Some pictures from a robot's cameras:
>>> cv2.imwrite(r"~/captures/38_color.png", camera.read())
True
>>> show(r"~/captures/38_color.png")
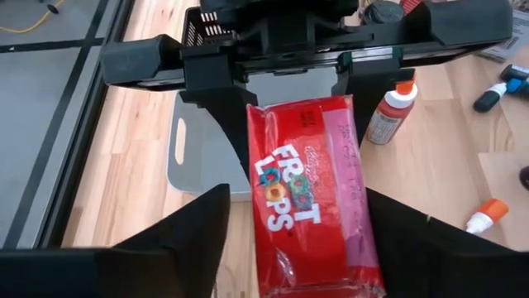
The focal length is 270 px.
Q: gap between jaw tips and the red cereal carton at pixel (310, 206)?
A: 2.3 centimeters
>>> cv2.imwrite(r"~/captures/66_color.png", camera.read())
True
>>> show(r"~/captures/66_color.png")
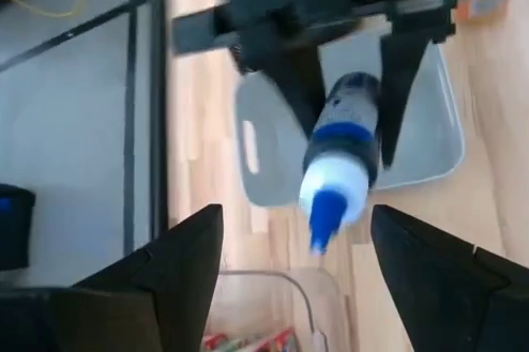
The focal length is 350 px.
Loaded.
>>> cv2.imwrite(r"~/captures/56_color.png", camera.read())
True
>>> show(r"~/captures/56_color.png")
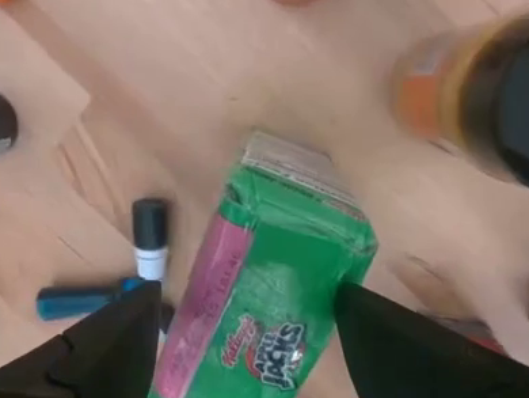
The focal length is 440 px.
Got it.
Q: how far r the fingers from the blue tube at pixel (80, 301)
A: 16.4 centimeters
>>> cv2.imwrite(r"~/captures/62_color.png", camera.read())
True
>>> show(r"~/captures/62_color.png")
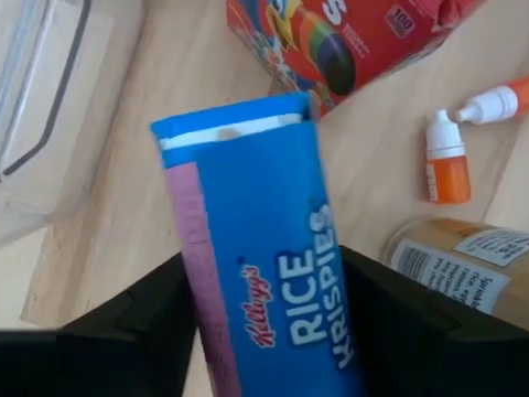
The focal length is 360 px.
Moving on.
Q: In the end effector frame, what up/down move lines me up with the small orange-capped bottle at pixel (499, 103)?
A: up 4.0 centimeters
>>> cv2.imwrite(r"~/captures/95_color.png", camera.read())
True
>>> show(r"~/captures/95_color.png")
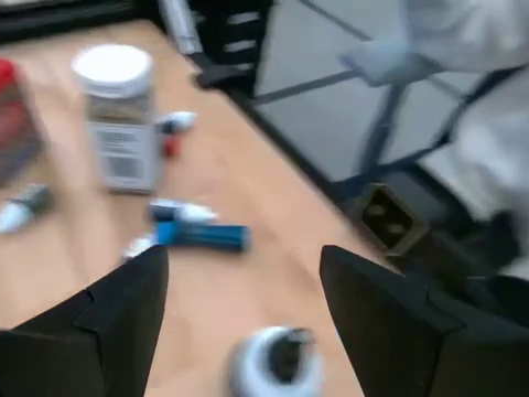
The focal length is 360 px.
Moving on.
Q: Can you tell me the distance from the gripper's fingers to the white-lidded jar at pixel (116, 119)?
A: 15.9 centimeters
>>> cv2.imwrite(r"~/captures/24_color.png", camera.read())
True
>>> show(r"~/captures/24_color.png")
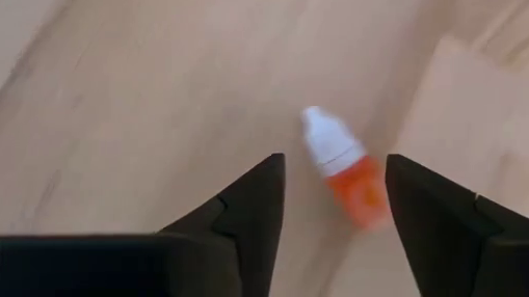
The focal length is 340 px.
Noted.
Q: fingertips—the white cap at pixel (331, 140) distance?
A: 2.1 centimeters
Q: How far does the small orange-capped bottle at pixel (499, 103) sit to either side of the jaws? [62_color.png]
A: right 12.7 centimeters
